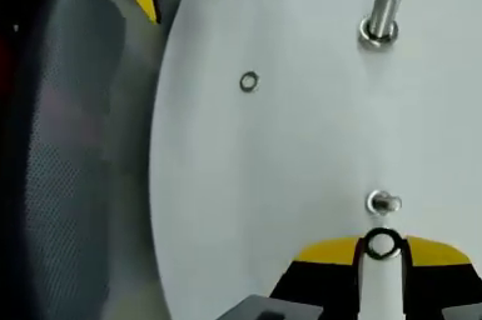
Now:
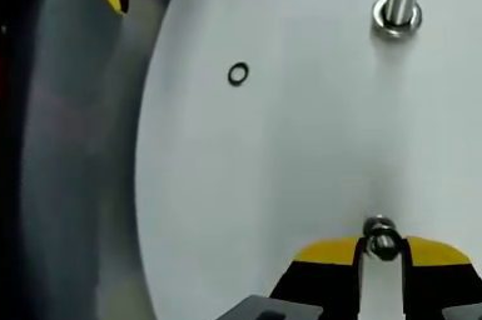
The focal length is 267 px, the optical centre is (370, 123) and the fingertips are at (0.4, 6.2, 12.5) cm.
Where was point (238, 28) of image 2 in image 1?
[245, 41]
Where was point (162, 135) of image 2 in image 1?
[176, 138]
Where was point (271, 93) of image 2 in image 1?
[276, 100]
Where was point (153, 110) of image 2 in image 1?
[166, 117]
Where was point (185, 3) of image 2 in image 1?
[191, 17]
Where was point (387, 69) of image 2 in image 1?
[373, 77]
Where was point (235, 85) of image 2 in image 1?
[246, 92]
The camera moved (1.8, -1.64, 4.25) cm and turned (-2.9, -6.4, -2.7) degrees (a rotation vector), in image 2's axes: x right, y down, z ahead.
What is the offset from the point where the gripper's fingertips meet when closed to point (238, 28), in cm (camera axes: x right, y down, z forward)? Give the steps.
Same point in image 1: (245, 41)
Lens distortion: large, but it mostly cancels out here
Corrected for the turn = (245, 41) rotated by (2.9, 6.4, 2.7) degrees = (282, 25)
Disparity in x = 282 − 238 = 44 px
Pixels from centre = 282 − 370 = -88 px
Depth = (focal length × move right − pixels from centre × move ahead) ÷ disparity = (267 × 1.8 − (-88) × 4.25) ÷ 44 = (480.6 − (-374)) ÷ 44 = 854.6 ÷ 44 = 19.4 cm
Right of the camera ≈ -11.1 cm
Down from the camera ≈ -8.0 cm
From the fingertips = (right, down, depth) − fingertips = (-11.1, -8.0, 19.4) − (0.4, 6.2, 12.5) = (-11.5, -14.2, 6.9) cm
Would closing now pinch that exact spot? no
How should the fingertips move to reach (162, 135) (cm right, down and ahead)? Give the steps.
Same point in image 1: (176, 138)
Lens distortion: too large to triangulate
Depth by eye ≈ 16.7 cm
Right of the camera ≈ -16.9 cm
Down from the camera ≈ 1.0 cm
From the fingertips = (right, down, depth) − fingertips = (-16.9, 1.0, 16.7) − (0.4, 6.2, 12.5) = (-17.3, -5.2, 4.2) cm
Would closing now pinch that exact spot? no
